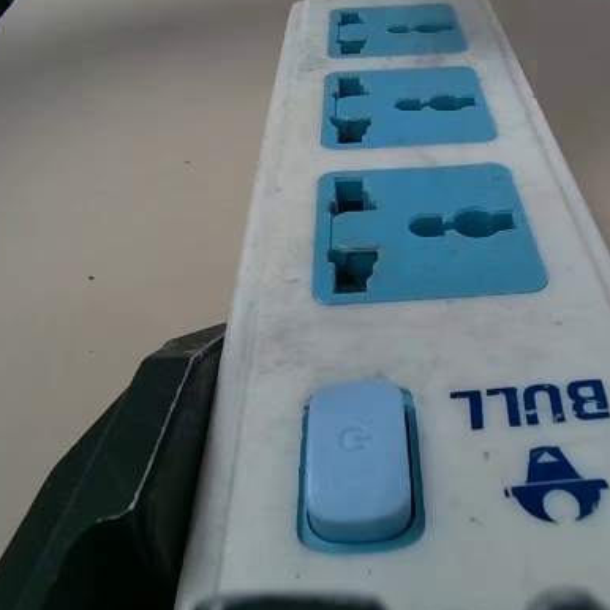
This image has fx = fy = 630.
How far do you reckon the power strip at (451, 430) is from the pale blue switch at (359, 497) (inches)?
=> Just about 0.5 in.
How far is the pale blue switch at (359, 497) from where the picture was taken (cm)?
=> Roughly 6.3 cm.
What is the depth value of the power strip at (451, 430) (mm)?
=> Roughly 69 mm.
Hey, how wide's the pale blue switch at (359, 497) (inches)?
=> Approximately 0.4 in.
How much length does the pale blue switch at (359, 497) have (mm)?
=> It measures roughly 17 mm.
